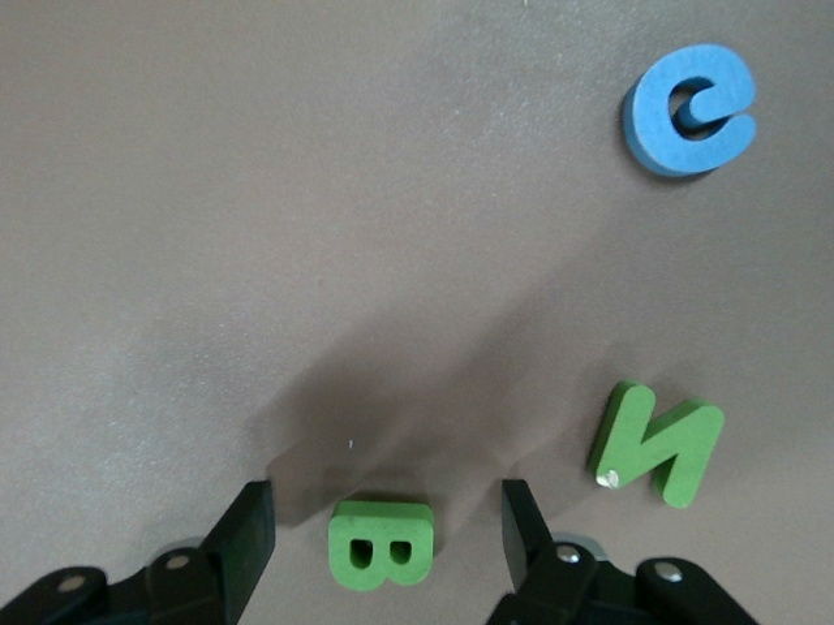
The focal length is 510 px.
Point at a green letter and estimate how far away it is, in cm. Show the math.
Pixel: (675, 443)
Opposite edges: (601, 428), (707, 459)
Size in pixels = √((707 − 601)² + (459 − 428)²) = 110 px
Actual size ≈ 3.1 cm
Depth = focal length × actual size / size in pixels = 510 × 3.1 / 110 = 14.4 cm
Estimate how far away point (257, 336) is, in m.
0.15
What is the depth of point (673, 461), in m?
0.14
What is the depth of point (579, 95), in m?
0.14
